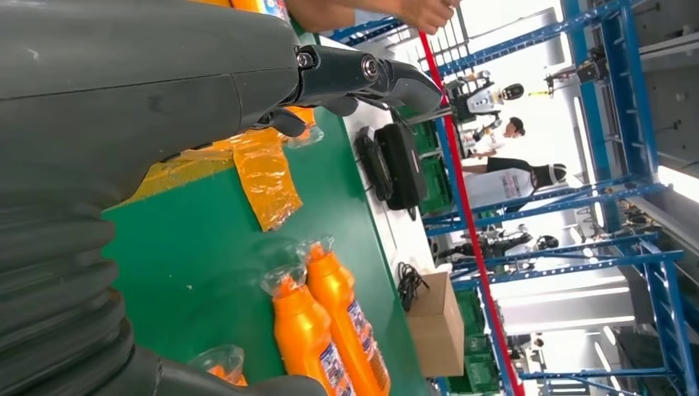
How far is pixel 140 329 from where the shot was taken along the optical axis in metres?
0.327
